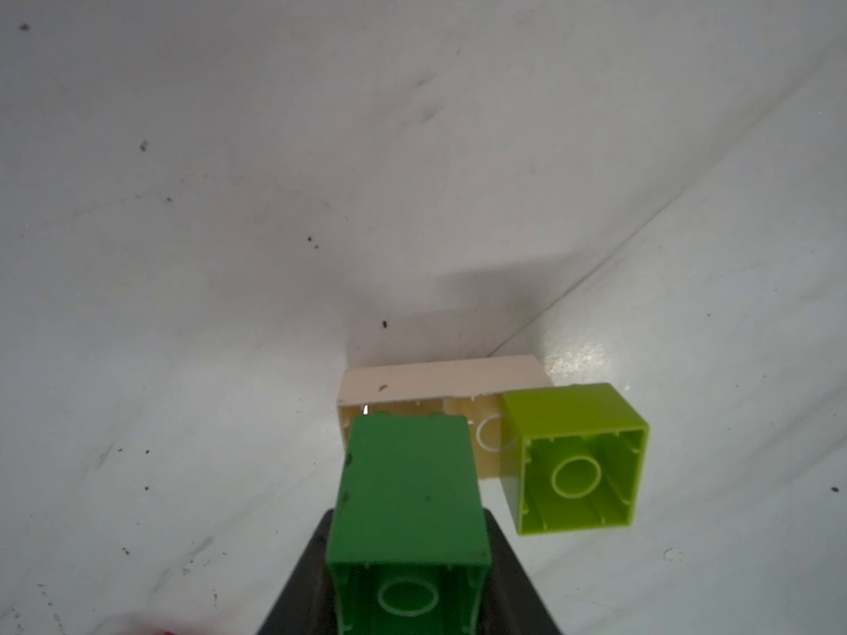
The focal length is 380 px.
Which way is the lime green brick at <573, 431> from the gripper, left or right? right
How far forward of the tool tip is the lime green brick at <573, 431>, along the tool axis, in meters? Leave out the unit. 0.010
